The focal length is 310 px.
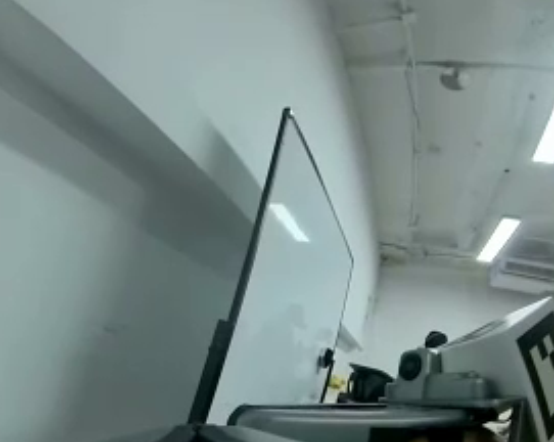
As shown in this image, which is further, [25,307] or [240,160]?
[240,160]

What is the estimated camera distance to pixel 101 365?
613mm

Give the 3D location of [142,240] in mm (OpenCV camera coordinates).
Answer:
(-340, 43, 737)

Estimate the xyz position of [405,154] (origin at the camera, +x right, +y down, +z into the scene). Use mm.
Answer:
(1196, -626, 2939)

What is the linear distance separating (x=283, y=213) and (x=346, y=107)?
66.23 inches

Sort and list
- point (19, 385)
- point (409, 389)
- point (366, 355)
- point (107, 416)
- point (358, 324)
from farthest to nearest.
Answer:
point (366, 355) > point (358, 324) > point (107, 416) > point (19, 385) > point (409, 389)

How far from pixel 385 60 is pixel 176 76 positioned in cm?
188.2

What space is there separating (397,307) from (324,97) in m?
3.795

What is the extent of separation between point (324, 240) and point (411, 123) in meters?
1.867

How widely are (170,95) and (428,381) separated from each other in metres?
0.651

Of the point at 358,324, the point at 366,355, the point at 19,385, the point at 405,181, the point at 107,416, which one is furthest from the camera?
the point at 366,355

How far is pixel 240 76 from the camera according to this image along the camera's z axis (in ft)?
2.952

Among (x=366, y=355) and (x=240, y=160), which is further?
(x=366, y=355)

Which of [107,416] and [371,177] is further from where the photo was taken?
[371,177]

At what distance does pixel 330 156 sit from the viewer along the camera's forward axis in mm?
1858

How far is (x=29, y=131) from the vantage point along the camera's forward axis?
0.461 meters

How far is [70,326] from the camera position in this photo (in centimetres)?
54.1

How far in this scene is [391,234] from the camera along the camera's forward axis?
14.189 ft

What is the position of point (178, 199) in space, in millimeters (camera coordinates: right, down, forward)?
(-274, -67, 854)

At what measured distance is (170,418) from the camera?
856mm

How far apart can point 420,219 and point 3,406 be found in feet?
13.792

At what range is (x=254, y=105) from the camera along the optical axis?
0.982 m

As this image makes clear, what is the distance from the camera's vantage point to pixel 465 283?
4590 mm
